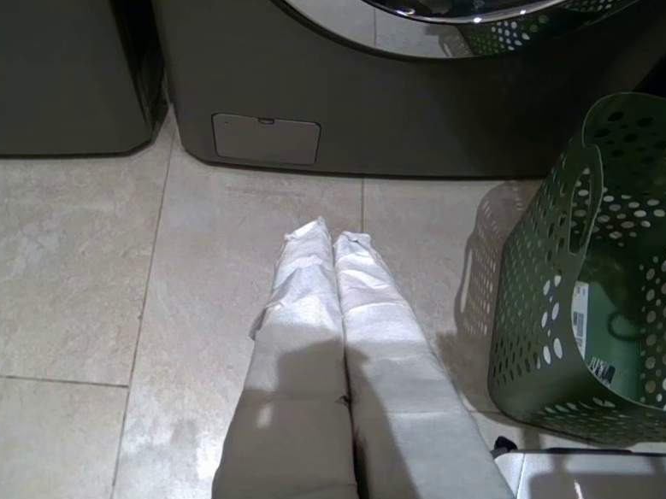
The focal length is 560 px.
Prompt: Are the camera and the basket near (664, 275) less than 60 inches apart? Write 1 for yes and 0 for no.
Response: 1

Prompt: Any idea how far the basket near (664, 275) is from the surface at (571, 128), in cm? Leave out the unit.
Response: 26.3

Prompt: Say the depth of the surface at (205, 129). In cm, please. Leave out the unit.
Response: 87.1

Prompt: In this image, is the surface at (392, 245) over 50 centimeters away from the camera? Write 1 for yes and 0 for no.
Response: 1

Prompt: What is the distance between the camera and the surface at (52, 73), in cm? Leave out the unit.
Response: 75.3

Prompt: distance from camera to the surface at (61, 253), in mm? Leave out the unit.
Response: 878

